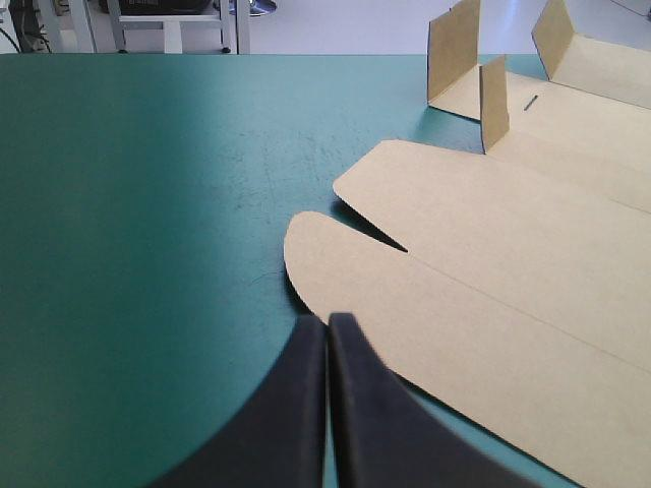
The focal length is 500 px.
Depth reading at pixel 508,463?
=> 28.1 centimeters.
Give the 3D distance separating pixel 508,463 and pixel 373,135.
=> 37.1 centimeters.
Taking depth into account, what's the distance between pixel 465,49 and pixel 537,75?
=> 13.8 centimeters.
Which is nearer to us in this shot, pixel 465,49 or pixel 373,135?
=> Pixel 373,135.
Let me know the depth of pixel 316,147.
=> 54.1 centimeters.
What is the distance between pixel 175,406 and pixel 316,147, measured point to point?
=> 31.9 centimeters.
